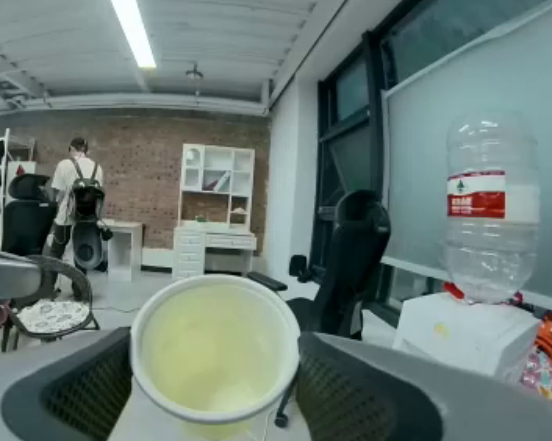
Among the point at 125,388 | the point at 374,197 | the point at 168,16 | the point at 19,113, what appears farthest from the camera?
the point at 19,113

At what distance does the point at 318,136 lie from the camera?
99.05 inches

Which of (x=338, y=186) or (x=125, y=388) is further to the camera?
(x=338, y=186)

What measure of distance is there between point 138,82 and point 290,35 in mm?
1946

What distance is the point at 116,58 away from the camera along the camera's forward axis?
6.568ft

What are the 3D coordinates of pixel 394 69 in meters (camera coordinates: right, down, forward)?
(0.929, -1.089, 1.586)

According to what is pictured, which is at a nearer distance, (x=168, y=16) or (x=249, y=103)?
(x=168, y=16)

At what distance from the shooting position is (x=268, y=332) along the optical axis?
0.101 meters

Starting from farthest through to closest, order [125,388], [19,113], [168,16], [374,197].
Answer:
[19,113]
[168,16]
[374,197]
[125,388]

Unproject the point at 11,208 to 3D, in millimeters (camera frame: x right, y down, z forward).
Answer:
(-1455, -72, 807)

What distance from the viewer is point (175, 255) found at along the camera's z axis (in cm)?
256.0

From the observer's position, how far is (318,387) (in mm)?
79

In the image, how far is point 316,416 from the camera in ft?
0.253

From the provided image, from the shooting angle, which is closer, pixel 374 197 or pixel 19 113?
pixel 374 197

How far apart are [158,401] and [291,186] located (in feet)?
8.313

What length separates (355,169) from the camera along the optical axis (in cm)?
207.1

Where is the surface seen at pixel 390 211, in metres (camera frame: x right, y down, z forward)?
(0.804, -0.059, 1.672)

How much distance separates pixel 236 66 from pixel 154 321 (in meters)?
3.144

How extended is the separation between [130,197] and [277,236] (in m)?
2.060

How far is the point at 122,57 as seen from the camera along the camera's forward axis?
2006mm

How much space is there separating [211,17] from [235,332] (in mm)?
2569

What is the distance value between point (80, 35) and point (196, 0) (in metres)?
1.277

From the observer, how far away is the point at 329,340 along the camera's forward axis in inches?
3.18
